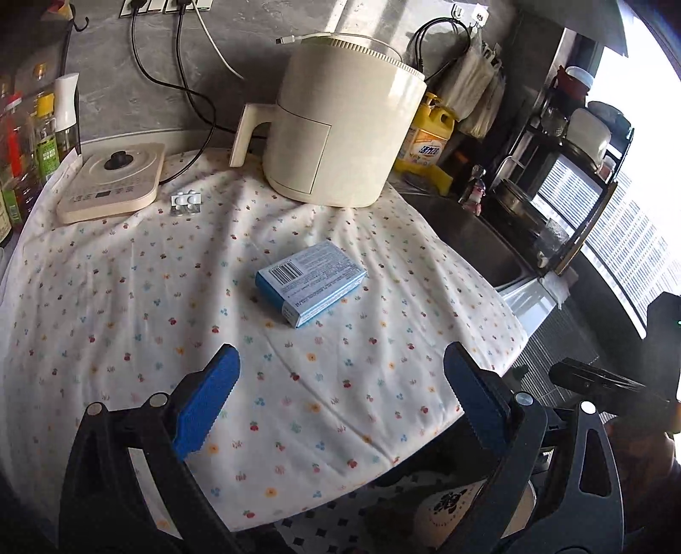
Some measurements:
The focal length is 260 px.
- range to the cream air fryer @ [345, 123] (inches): 12.1
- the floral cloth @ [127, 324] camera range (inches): 6.9
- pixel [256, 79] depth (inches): 15.5
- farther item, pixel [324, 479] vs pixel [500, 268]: pixel [500, 268]
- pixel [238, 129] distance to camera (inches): 13.2
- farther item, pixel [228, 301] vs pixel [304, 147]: pixel [304, 147]
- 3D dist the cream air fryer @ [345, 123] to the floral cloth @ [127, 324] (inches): 13.4
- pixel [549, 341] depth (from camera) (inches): 27.4
